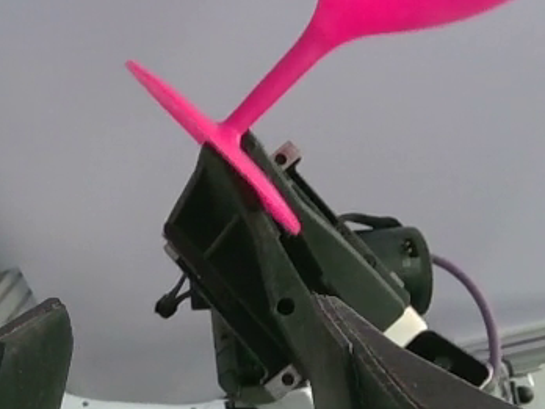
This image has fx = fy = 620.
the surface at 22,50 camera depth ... 70 cm
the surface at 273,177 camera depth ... 24 cm
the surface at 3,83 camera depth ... 71 cm
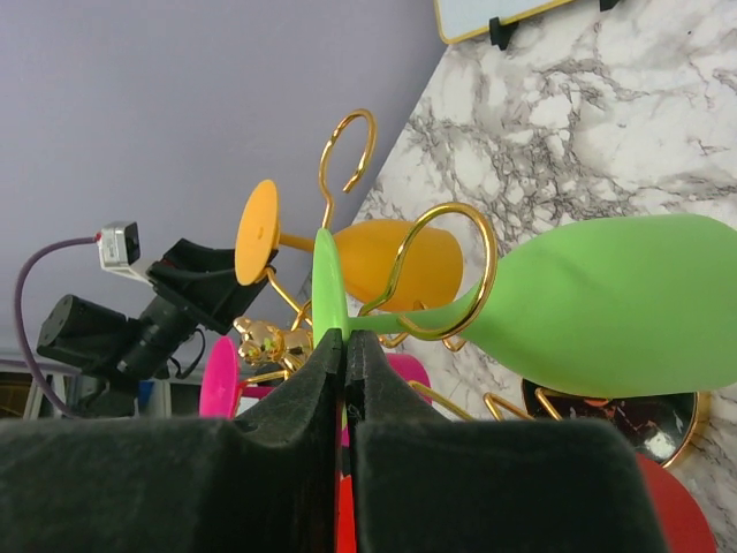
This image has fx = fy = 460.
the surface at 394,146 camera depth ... 76 cm
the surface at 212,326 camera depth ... 46 cm
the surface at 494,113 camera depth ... 58 cm
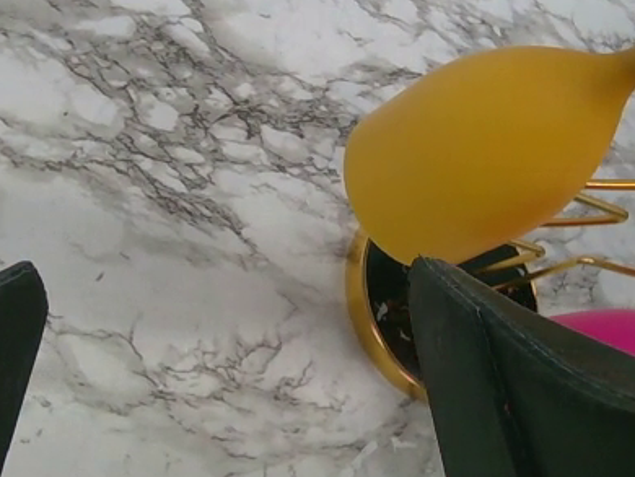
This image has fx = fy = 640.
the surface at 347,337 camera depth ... 43 cm
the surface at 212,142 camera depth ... 43 cm
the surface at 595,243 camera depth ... 58 cm
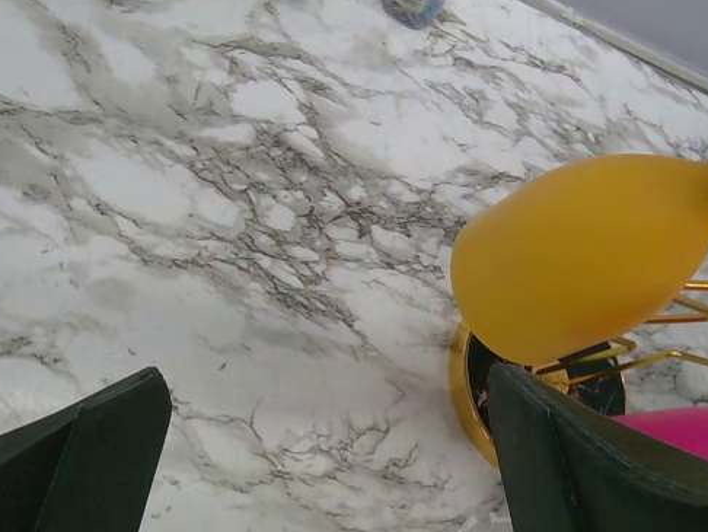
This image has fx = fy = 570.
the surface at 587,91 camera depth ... 62 cm
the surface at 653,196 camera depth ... 20 cm
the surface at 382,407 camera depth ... 39 cm
